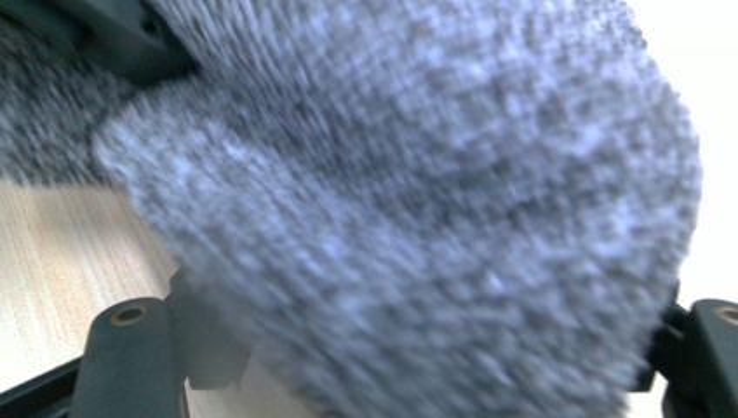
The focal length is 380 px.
Quick one: depth of pixel (63,108)? 77 mm
Checking: how far is pixel (301,136) from my camera right now? 64 mm
Who's closer to the camera, pixel (143,140) or pixel (246,387)? Pixel (143,140)
What is the Euclidean distance between pixel (143,140) and pixel (63,108)? 23 mm
depth from camera for pixel (216,162) 65 mm
How far does the camera sit from pixel (580,75)? 62 mm
the depth at pixel (225,96)? 67 mm
